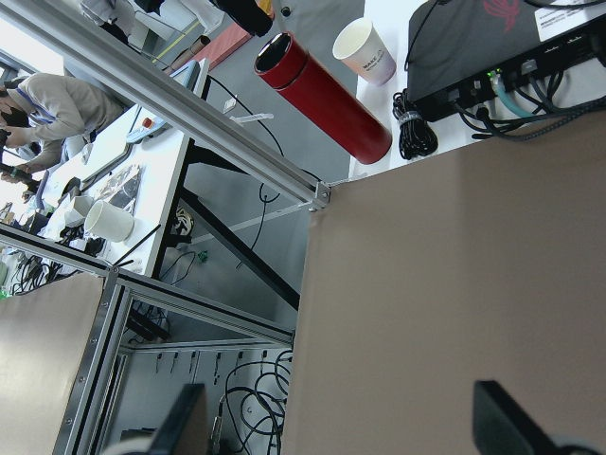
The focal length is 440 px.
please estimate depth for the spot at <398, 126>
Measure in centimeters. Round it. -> 66
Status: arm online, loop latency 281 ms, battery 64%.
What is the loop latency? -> 281 ms
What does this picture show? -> A tilted view of a lab, with a brown work surface, a red flask, a paper cup, a cabled black box and a person near a cluttered table.
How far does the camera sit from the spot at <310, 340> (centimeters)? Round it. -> 53
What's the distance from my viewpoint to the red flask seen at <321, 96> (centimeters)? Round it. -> 58
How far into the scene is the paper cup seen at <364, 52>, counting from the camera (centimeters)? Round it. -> 67
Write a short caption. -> A robot workspace with a bare brown board, metal framing and a cluttered bench beyond.
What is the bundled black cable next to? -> The black box with cables plugged in
